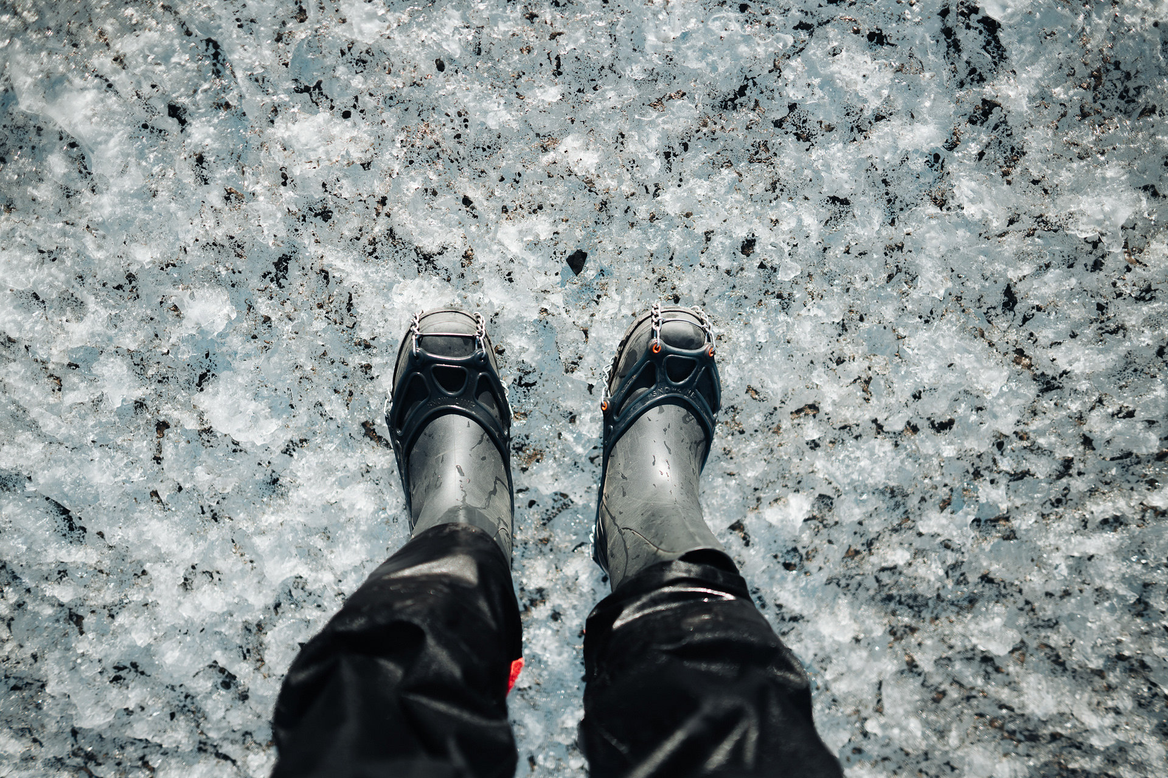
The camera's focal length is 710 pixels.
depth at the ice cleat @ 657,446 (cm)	66.5
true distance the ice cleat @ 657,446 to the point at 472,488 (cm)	17.7
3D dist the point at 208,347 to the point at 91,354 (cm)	11.3
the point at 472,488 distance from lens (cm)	63.4
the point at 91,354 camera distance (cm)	69.1
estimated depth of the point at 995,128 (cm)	71.3
